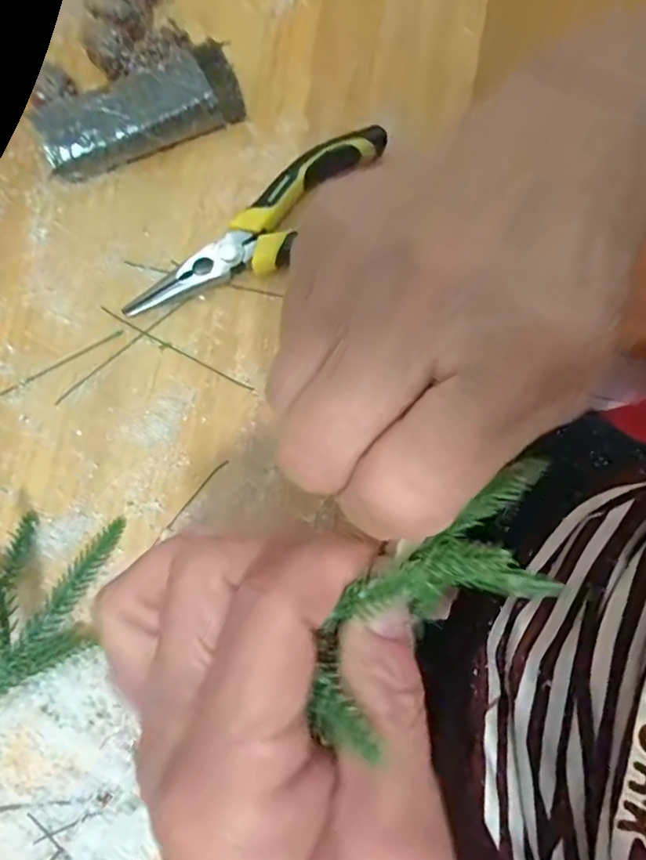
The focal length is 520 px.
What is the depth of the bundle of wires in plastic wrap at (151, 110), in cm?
27.7
